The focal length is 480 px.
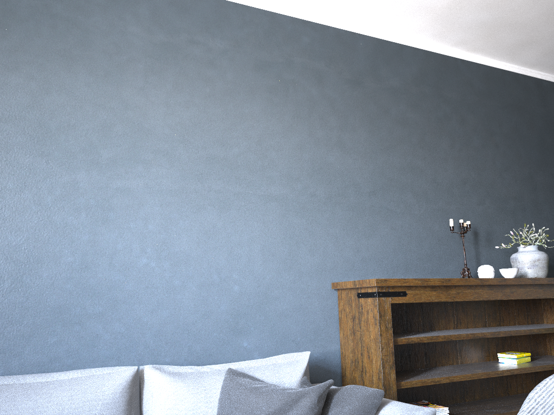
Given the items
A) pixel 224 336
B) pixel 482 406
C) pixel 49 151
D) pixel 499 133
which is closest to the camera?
pixel 49 151

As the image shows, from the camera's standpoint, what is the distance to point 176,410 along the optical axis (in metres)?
2.11

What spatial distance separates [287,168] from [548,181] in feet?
8.06

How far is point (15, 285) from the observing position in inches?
89.3

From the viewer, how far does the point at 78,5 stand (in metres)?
2.63

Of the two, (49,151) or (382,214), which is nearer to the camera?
(49,151)

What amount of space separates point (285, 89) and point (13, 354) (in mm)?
2124

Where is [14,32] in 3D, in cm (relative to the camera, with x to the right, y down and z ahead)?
(-135, -94, 246)

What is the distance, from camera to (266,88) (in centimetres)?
304

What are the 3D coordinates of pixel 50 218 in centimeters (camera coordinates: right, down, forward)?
(-113, 1, 238)

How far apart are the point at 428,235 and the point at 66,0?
2.69 meters

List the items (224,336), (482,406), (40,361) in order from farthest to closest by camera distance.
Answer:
(482,406)
(224,336)
(40,361)

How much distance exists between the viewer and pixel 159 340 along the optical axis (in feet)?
8.18

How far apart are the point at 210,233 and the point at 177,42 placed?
1154mm

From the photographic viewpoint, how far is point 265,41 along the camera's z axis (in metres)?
3.10

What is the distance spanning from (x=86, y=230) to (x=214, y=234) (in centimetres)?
68

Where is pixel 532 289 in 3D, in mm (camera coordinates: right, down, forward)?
(1657, 486, 3116)

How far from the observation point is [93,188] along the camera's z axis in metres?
2.49

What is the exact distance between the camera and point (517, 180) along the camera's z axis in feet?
12.7

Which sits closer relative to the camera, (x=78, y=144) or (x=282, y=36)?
(x=78, y=144)

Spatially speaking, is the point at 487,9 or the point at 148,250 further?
the point at 487,9

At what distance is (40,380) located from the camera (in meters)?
2.00

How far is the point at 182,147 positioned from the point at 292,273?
3.23 feet
